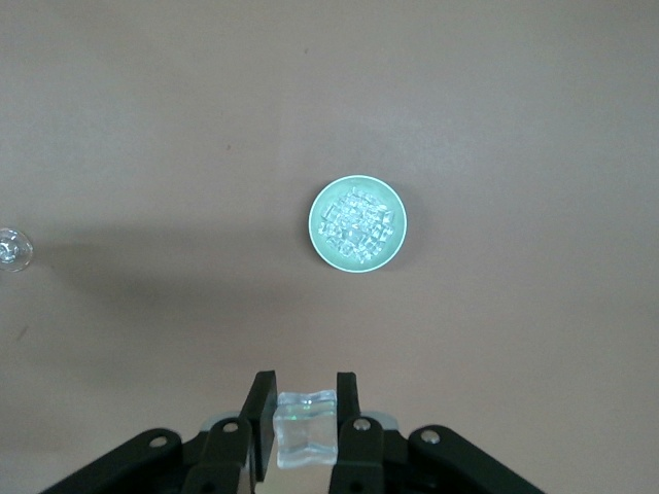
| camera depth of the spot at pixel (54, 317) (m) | 0.638 |
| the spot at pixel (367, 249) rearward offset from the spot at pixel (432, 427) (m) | 0.476 |
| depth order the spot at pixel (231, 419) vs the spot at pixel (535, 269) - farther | spot at pixel (535, 269) |
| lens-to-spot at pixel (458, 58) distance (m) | 0.565 |
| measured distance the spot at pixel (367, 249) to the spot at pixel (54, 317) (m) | 0.516 |
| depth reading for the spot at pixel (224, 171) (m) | 0.595 |
